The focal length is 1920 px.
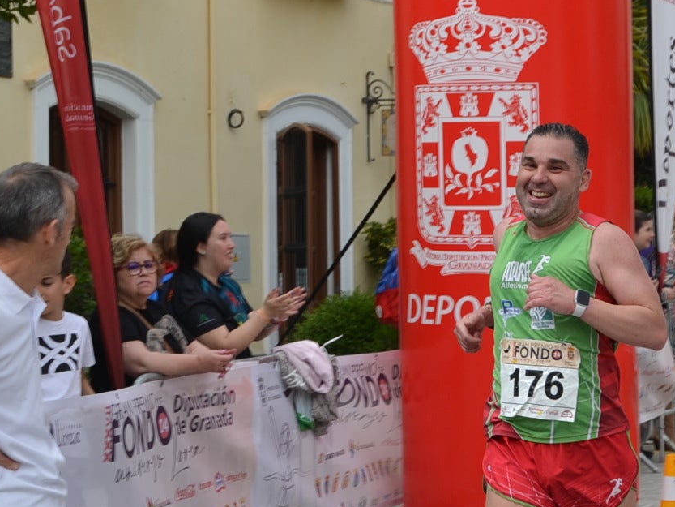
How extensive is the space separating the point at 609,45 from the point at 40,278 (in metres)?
5.10

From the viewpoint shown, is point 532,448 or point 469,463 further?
point 469,463

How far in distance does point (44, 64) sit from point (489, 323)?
1040 centimetres

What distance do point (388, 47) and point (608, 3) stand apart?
465 inches

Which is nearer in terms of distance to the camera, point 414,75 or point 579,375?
point 579,375

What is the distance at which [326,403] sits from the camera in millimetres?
9152

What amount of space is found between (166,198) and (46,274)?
12.9m

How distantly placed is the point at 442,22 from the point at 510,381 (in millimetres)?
3848

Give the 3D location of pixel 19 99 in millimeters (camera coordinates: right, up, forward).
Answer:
(-2583, 1252, 16057)

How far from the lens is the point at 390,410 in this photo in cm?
999

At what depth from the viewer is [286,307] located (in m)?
8.17

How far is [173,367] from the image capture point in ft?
26.2

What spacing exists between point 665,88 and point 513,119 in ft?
11.9

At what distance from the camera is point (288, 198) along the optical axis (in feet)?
65.3

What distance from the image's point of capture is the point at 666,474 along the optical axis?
9417 mm

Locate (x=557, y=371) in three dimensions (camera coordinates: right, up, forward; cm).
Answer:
(65, -35, 564)

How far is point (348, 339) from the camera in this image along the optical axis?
14.2m

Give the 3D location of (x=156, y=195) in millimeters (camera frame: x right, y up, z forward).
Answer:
(-1624, 516, 17612)

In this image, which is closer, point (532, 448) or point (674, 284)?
point (532, 448)

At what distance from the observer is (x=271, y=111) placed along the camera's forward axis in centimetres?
1924

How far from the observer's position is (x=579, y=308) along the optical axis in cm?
551

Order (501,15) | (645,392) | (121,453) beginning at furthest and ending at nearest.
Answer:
(645,392) > (501,15) > (121,453)

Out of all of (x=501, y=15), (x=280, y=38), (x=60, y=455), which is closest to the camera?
(x=60, y=455)
